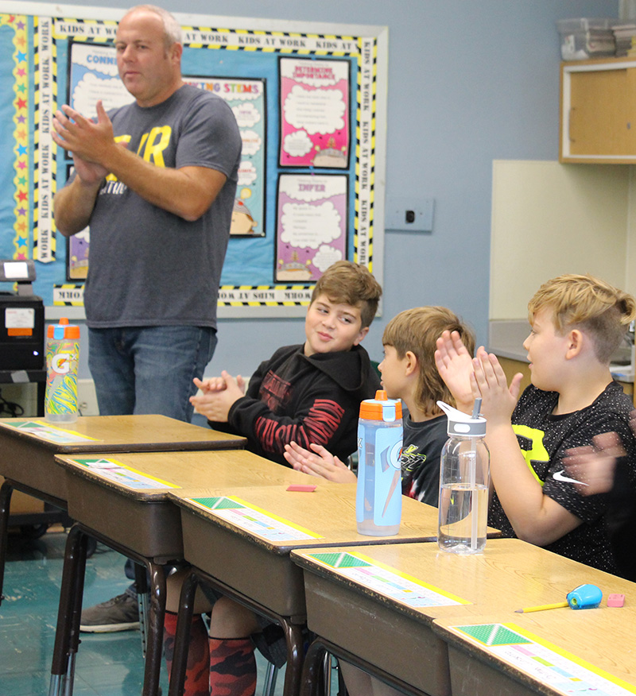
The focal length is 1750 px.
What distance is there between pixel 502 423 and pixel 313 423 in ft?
4.27

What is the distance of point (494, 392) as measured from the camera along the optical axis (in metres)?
2.79

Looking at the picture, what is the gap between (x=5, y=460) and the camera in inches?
161

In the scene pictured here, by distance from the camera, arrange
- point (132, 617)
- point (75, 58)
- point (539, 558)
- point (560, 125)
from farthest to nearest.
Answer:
point (560, 125), point (75, 58), point (132, 617), point (539, 558)

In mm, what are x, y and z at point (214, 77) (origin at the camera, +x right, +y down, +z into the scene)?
(-421, -1099, 7110)

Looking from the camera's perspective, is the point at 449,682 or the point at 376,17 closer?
the point at 449,682

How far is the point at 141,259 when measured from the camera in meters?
4.81

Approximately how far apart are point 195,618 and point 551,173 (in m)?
4.96

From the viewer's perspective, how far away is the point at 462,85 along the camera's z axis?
7761 millimetres

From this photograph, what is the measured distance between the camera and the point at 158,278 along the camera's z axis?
15.8 ft

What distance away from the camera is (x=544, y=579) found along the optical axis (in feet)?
7.19

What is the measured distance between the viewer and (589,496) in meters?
2.80

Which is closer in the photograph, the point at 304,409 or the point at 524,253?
the point at 304,409

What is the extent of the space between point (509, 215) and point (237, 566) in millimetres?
5573

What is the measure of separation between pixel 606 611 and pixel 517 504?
82 cm

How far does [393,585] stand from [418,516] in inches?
29.3

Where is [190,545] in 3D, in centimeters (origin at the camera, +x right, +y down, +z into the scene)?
(-21, 32, 284)

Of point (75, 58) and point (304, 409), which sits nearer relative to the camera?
point (304, 409)

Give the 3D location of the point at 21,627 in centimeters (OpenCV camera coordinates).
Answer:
(-86, 81, 507)

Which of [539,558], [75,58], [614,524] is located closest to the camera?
[539,558]

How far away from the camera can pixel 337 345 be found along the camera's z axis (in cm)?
427

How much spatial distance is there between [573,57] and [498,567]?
19.2 ft

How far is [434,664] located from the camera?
1900 millimetres
